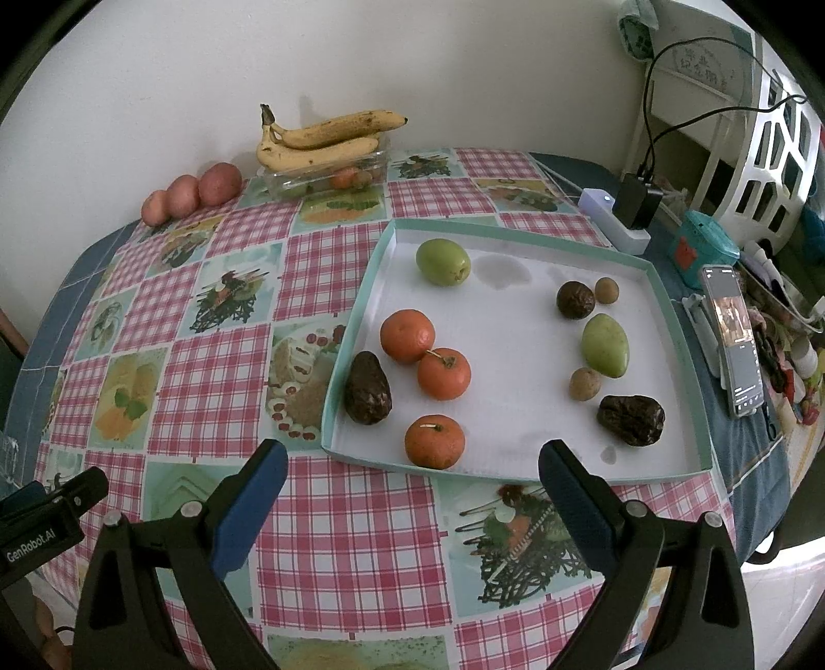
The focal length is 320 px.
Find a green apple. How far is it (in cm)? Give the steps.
Pixel: (442, 262)
Edge pixels: (416, 262), (470, 262)
Apparent size = 470 - 416 = 54 px
Real size: about 4.7 cm
Distance from the camera = focal length * real size / apparent size = 320 * 4.7 / 54 = 27.9 cm
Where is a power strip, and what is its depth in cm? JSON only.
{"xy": [614, 219], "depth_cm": 31.6}
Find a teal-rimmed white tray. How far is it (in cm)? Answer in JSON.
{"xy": [676, 330], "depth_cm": 22.4}
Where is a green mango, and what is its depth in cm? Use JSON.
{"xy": [606, 344], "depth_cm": 20.7}
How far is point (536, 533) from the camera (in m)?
0.169
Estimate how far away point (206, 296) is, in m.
0.299
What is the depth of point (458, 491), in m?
0.189
